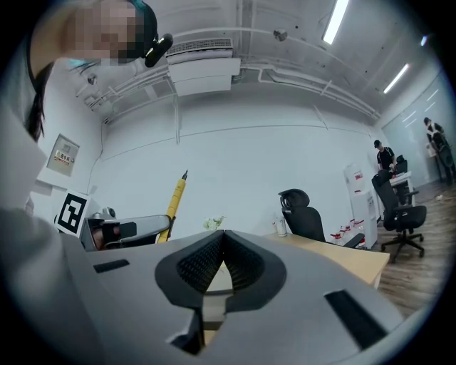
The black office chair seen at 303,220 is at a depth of 25.7 inches.
